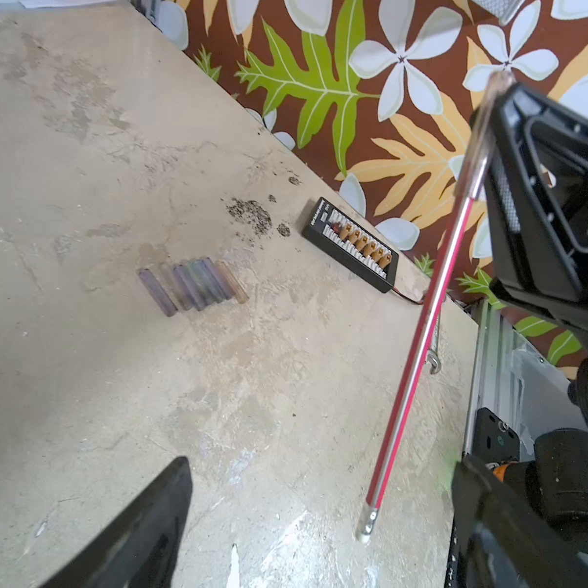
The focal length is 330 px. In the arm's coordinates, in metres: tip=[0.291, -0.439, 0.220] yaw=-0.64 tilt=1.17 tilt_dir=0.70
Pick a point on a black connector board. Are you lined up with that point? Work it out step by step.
Black connector board: at (350, 249)
Where the gripper would land if lowered straight down: (190, 524)
Offset right in the image ≈ 0.131 m
Offset up in the image ≈ 0.290 m
Image right, in the arm's axes = (cos(yaw), sin(yaw)) = (cos(-0.64), sin(-0.64)) = (0.802, -0.597)
Image up, in the arm's axes = (-sin(yaw), cos(yaw)) = (0.597, 0.802)
Move = offset right × image right + offset up × image up = 0.131 × (0.802, -0.597) + 0.290 × (0.597, 0.802) = (0.278, 0.154) m
Goal = tip + move = (0.291, -0.439) + (0.278, 0.154) = (0.569, -0.285) m
Distance to move = √(0.278² + 0.154²) = 0.318 m
Lined up (within 0.02 m)? 0.318 ≥ 0.02, so no
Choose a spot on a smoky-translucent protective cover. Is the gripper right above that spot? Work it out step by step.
Smoky-translucent protective cover: at (482, 131)
Where the gripper would land if lowered straight down: (190, 524)
Offset right in the image ≈ 0.039 m
Offset up in the image ≈ 0.112 m
Image right, in the arm's axes = (cos(yaw), sin(yaw)) = (cos(-0.64), sin(-0.64)) = (0.802, -0.597)
Image up, in the arm's axes = (-sin(yaw), cos(yaw)) = (0.597, 0.802)
Move = offset right × image right + offset up × image up = 0.039 × (0.802, -0.597) + 0.112 × (0.597, 0.802) = (0.098, 0.067) m
Goal = tip + move = (0.291, -0.439) + (0.098, 0.067) = (0.389, -0.372) m
Distance to move = √(0.098² + 0.067²) = 0.119 m
Lined up (within 0.02 m)? 0.119 ≥ 0.02, so no
